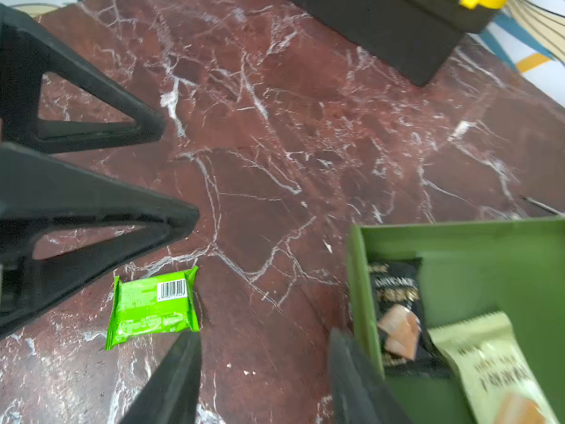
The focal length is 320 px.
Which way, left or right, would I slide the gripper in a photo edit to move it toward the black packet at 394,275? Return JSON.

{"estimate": "right"}

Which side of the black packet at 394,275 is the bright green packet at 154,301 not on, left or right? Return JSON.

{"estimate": "right"}

